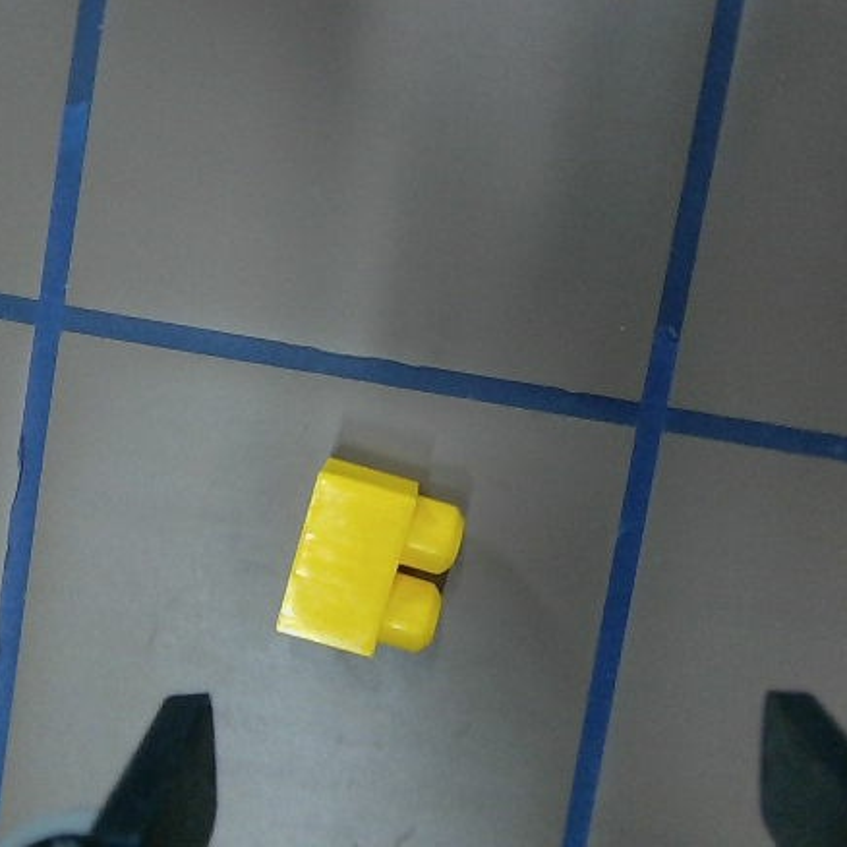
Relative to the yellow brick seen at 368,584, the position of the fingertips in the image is lower.
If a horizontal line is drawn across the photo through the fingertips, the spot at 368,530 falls above it.
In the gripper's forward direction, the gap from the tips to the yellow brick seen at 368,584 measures 162 mm.
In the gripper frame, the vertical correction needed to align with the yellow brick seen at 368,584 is 33 mm down.
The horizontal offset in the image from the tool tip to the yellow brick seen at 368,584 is 34 mm to the left.
